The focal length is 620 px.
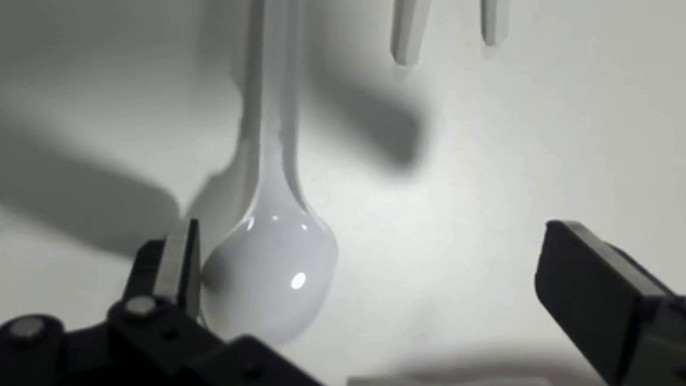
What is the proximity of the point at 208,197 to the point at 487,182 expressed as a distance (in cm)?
8.5

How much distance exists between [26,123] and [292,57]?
2.51 inches

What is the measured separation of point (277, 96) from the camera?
153 millimetres

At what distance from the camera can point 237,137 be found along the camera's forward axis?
0.502 feet

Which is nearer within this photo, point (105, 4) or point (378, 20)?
point (105, 4)

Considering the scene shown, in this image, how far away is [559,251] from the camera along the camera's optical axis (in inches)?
6.25

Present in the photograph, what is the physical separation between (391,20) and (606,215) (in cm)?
10.9

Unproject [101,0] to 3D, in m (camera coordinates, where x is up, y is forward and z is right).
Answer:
(0.041, 0.125, -0.051)

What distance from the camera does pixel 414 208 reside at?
0.19 metres

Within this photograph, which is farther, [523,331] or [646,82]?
[523,331]

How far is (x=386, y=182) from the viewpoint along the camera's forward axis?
0.585 feet

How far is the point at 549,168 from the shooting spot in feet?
0.66

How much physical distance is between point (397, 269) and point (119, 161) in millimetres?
91

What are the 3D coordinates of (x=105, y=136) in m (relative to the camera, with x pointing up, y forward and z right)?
(0.013, 0.138, -0.055)

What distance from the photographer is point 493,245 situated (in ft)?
0.68

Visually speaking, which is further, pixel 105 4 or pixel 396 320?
pixel 396 320

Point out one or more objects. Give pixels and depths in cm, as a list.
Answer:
- white plastic spoon [270, 275]: 17.3 cm

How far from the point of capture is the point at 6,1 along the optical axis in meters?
0.12
